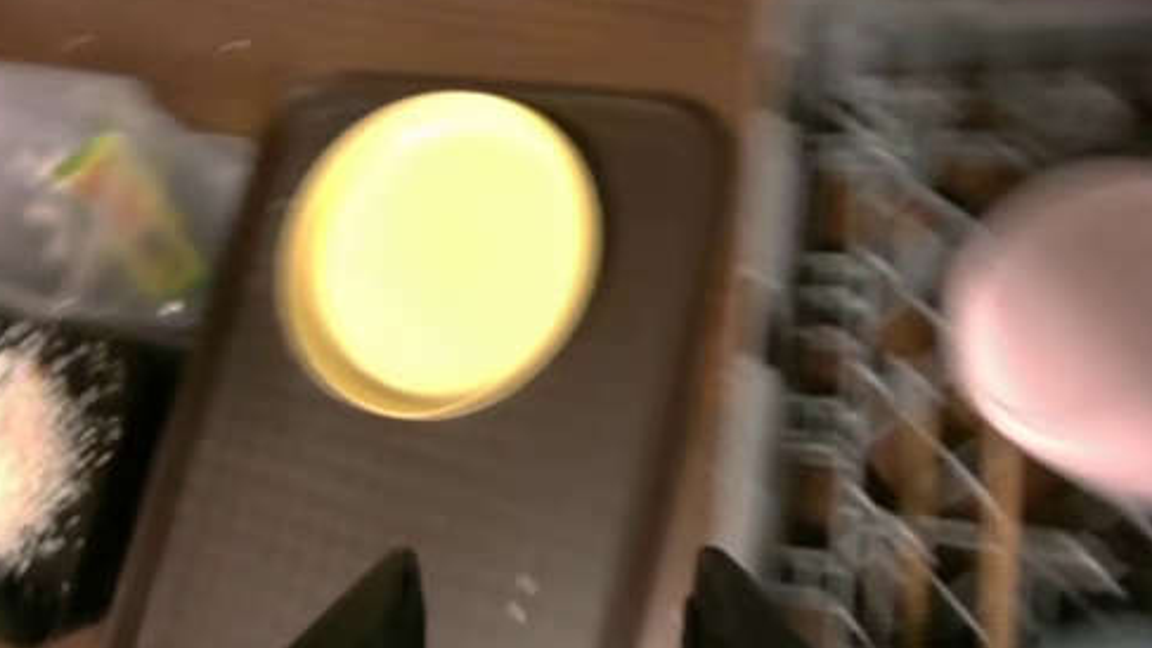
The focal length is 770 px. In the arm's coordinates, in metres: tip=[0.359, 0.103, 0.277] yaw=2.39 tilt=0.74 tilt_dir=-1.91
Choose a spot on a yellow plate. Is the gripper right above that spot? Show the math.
Yellow plate: at (441, 232)
Where the gripper would land: (754, 546)
Error right in the image: about -0.165 m
Error up in the image: about 0.170 m
Image right, in the arm's axes = (cos(yaw), sin(yaw)) = (cos(2.39), sin(2.39)) = (-0.731, 0.683)
Image up, in the arm's axes = (-sin(yaw), cos(yaw)) = (-0.683, -0.731)
Move = error right * image right + error up * image up = -0.165 * (-0.731, 0.683) + 0.170 * (-0.683, -0.731) = (0.005, -0.237) m
Target = tip + move = (0.359, 0.103) + (0.005, -0.237) = (0.364, -0.134) m
Distance to move = sqrt(0.005^2 + (-0.237)^2) = 0.237 m
Lined up (within 0.02 m)? 0.237 >= 0.02, so no
